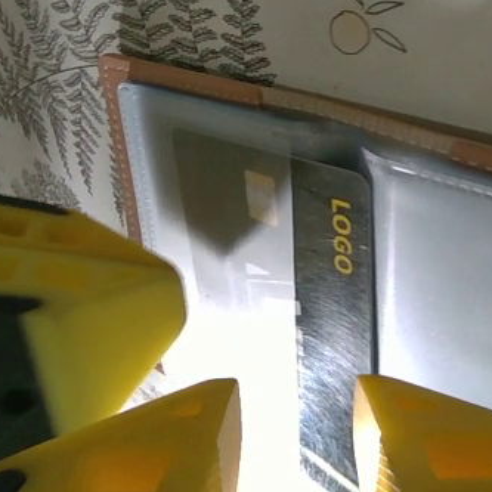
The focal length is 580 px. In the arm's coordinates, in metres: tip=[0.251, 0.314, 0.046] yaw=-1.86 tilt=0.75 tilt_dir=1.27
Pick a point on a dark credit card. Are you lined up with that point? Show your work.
Dark credit card: at (334, 303)
Where the gripper would land, going straight down: (399, 318)
Offset right in the image ≈ -0.016 m
Offset up in the image ≈ -0.004 m
Image right, in the arm's axes = (cos(yaw), sin(yaw)) = (cos(-1.86), sin(-1.86)) = (-0.285, -0.958)
Image up, in the arm's axes = (-sin(yaw), cos(yaw)) = (0.958, -0.285)
Move = offset right * image right + offset up * image up = -0.016 * (-0.285, -0.958) + (-0.004) * (0.958, -0.285) = (0.001, 0.016) m
New position = tip + move = (0.251, 0.314) + (0.001, 0.016) = (0.252, 0.330) m
Distance to move = sqrt(0.001^2 + 0.016^2) = 0.016 m
Lined up (within 0.02 m)? 0.016 < 0.02, so yes
